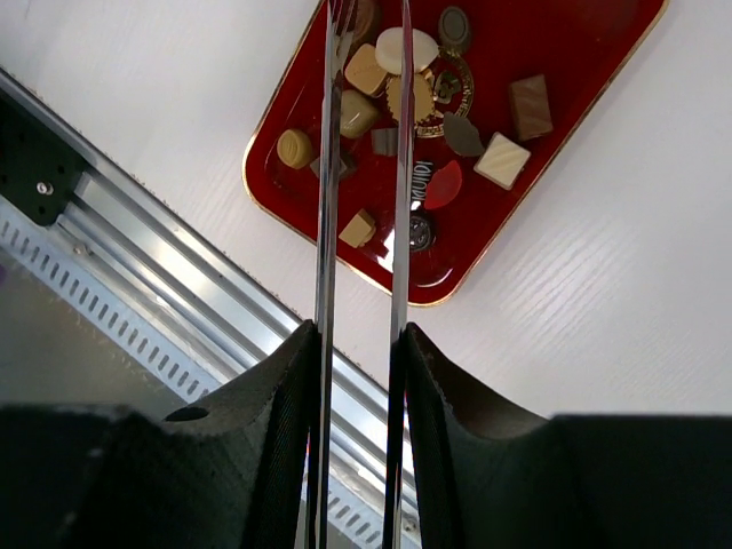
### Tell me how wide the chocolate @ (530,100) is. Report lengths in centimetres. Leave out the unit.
1.9

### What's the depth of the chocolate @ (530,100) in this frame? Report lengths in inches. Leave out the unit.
10.0

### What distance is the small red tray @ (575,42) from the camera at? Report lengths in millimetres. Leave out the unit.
254

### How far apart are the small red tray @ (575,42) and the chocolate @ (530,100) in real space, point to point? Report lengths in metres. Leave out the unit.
0.043

